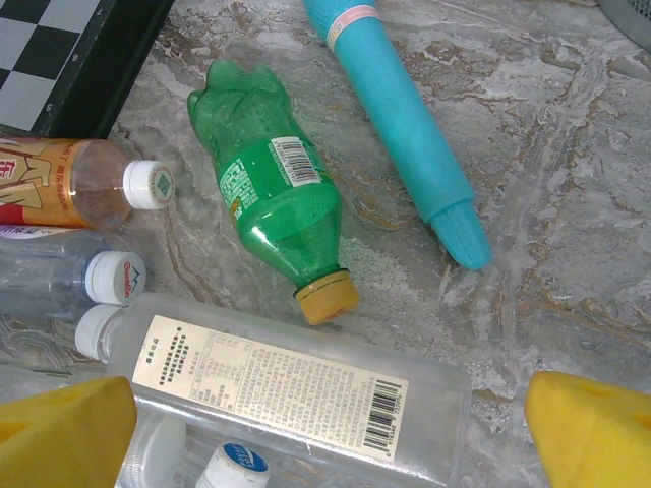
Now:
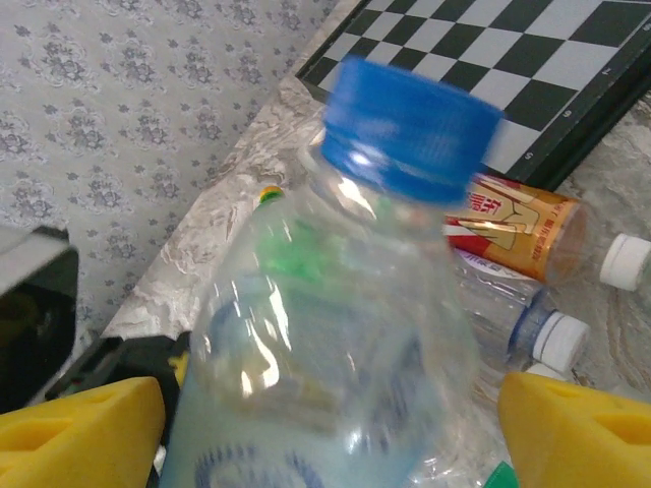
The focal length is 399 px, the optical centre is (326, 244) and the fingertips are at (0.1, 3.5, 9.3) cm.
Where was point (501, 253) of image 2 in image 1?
[38, 214]
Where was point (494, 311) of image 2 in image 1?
[24, 273]
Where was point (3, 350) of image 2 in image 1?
out of view
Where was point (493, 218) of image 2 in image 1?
[11, 180]
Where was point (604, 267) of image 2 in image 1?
[126, 194]
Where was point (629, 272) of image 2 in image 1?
[145, 193]
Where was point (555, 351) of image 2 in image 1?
[102, 287]
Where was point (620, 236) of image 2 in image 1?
[133, 162]
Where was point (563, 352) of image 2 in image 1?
[107, 286]
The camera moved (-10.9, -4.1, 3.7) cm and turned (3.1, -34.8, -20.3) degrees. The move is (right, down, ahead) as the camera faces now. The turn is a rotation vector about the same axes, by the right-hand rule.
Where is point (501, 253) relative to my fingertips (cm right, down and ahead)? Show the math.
Match in image 1: (38, 214)
Lens distortion: small
With the camera's turn undone = (38, 214) rotated by (-3.1, 34.8, 20.3) degrees = (334, 198)
Shift in x = 334 - 501 = -167 px
Pixels from centre = 334 - 326 = 8 px
Depth = (focal length · move right - pixels from centre · move ahead) / shift = (399 · (-10.9) - 8 · 3.7) / (-167) = (-4349.1 - 29.6) / (-167) = -4378.7 / (-167) = 26.2 cm
Right of the camera = (x - centre x) · depth / focal length = (501 - 326) · 26.2 / 399 = 11.5 cm
Down from the camera = (y - centre y) · depth / focal length = (253 - 244) · 26.2 / 399 = 0.6 cm
Offset = (right, down, depth) - fingertips = (11.5, 0.6, 26.2) - (0.1, 3.5, 9.3) = (11.4, -2.9, 16.9) cm
Between the fingers? no
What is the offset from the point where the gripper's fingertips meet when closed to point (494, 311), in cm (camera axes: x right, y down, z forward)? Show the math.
Match in image 1: (24, 273)
Lens distortion: small
With the camera's turn undone = (24, 273) rotated by (-3.1, 34.8, 20.3) degrees = (309, 240)
Shift in x = 309 - 494 = -185 px
Pixels from centre = 309 - 326 = -17 px
Depth = (focal length · move right - pixels from centre · move ahead) / shift = (399 · (-10.9) - (-17) · 3.7) / (-185) = (-4349.1 - (-62.9)) / (-185) = -4286.2 / (-185) = 23.2 cm
Right of the camera = (x - centre x) · depth / focal length = (494 - 326) · 23.2 / 399 = 9.8 cm
Down from the camera = (y - centre y) · depth / focal length = (311 - 244) · 23.2 / 399 = 3.9 cm
Offset = (right, down, depth) - fingertips = (9.8, 3.9, 23.2) - (0.1, 3.5, 9.3) = (9.7, 0.4, 13.9) cm
Between the fingers? no
